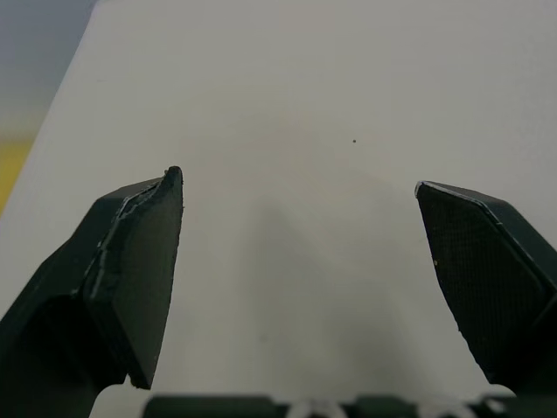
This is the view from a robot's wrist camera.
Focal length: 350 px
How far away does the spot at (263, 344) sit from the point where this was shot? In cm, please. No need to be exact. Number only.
11
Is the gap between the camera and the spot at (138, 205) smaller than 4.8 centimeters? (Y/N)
N.
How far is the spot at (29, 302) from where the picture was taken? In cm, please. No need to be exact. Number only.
5
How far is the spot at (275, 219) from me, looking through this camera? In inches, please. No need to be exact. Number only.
6
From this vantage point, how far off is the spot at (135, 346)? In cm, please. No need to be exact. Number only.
6
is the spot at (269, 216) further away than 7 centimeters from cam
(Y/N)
Y.
